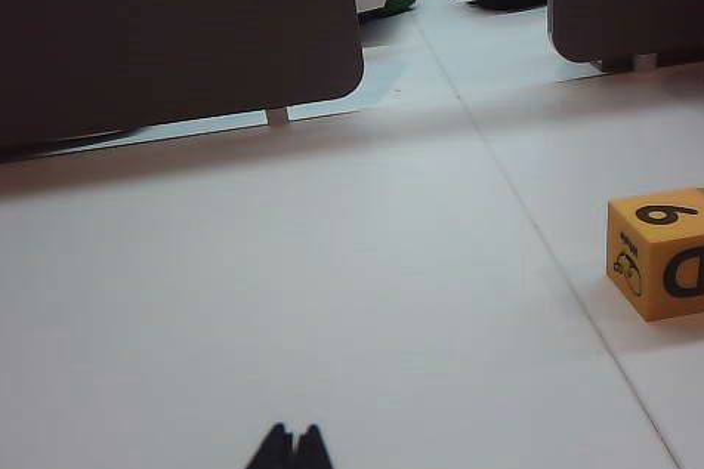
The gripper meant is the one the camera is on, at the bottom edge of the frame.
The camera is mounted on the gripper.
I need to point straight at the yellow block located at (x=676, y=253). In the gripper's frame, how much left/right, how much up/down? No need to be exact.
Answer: Move the gripper 7 in to the right and 5 in down.
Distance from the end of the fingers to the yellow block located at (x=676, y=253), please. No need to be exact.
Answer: I estimate 12 in.
